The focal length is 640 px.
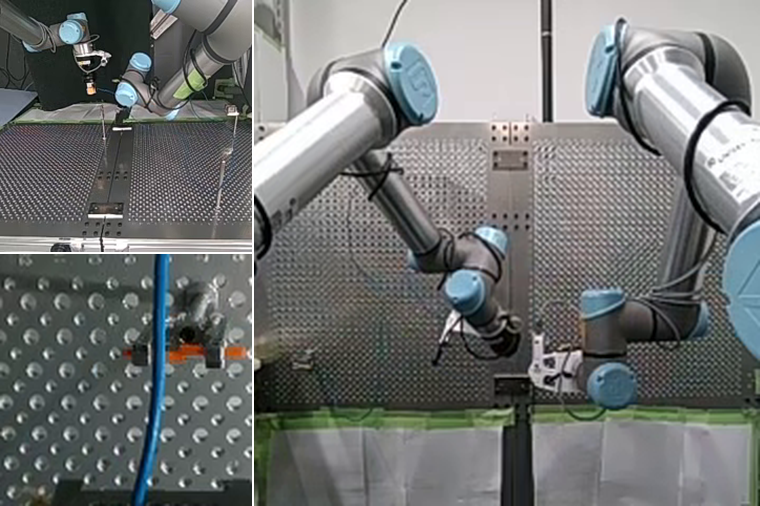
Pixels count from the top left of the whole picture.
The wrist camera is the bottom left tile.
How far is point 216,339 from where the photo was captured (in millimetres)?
212

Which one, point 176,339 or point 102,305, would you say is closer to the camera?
point 176,339

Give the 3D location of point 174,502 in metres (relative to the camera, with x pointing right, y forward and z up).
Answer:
(0.010, 0.135, -0.026)

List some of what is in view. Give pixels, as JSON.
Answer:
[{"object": "blue cable", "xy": [155, 375]}]

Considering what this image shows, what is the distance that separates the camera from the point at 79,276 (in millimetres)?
370

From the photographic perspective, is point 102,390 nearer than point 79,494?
No

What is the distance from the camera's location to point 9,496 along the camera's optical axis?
408mm

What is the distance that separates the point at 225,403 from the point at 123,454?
7.0 cm

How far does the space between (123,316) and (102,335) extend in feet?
0.056

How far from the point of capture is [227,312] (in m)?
0.362

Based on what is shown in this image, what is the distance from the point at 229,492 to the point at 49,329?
25.6 centimetres

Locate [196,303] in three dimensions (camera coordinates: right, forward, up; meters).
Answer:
(0.038, 0.350, 0.041)

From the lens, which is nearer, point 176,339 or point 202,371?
point 176,339

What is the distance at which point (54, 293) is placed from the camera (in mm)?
374

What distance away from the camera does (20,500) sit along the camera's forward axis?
40.7 centimetres

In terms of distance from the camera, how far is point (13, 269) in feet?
1.227

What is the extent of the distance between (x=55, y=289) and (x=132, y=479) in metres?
0.123

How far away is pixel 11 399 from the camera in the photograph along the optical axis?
394 mm
